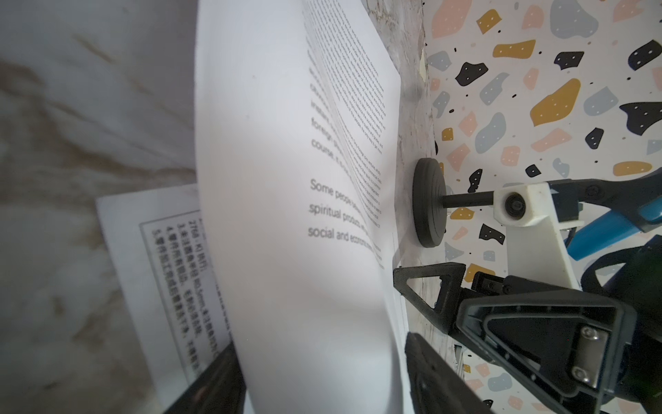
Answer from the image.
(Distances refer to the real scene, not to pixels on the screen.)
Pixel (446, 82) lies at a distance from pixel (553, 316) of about 376 mm.
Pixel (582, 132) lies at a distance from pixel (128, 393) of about 518 mm.
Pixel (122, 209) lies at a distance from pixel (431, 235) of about 289 mm.
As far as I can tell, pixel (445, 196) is 302 mm from the camera.
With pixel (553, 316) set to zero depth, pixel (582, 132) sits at 204 mm.
